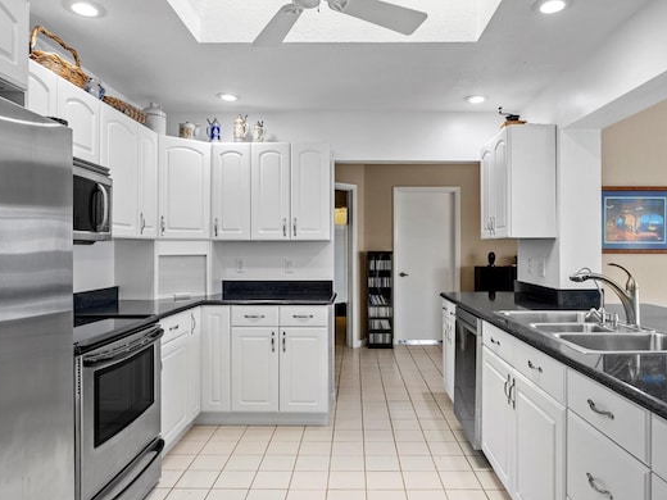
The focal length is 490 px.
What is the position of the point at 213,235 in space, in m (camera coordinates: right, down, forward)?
(-0.96, -0.12, 4.01)

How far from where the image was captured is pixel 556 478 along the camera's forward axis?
70.4 inches

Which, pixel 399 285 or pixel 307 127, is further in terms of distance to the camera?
pixel 399 285

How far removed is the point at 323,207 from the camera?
3.96m

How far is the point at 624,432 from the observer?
135cm

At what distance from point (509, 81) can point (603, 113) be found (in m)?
0.78

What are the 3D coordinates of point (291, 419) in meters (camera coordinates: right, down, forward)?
(-0.30, 1.24, 3.60)

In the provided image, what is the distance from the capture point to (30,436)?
1539mm

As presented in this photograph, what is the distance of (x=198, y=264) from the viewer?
13.6ft

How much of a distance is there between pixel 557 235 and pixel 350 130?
193cm

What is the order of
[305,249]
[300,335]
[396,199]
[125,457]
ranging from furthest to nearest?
[396,199], [305,249], [300,335], [125,457]

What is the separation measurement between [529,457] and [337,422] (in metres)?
1.79

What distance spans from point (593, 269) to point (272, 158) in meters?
2.50

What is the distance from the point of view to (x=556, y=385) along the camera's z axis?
1808 millimetres

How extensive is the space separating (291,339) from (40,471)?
6.81 ft

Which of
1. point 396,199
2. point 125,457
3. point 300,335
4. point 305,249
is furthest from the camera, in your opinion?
point 396,199

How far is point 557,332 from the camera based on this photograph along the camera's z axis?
2293mm

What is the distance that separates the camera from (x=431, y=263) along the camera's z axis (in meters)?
6.61

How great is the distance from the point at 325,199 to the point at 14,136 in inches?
103

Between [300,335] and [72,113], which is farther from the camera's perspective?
[300,335]

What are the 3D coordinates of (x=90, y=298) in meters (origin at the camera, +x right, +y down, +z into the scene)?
(-1.55, 0.31, 3.20)

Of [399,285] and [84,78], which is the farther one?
[399,285]

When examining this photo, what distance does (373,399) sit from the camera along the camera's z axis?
4.17 meters
